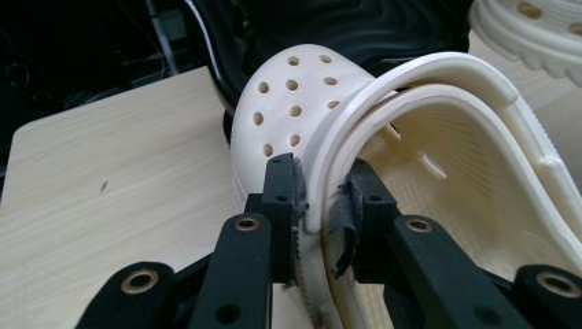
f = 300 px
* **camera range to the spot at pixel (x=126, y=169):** 0.367 m.
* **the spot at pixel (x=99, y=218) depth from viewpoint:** 0.317 m.
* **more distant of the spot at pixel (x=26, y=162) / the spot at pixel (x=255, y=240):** The spot at pixel (x=26, y=162).
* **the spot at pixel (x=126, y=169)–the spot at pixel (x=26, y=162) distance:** 0.149 m.
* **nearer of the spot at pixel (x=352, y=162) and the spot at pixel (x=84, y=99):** The spot at pixel (x=352, y=162).
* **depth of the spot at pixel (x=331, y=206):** 0.089 m.
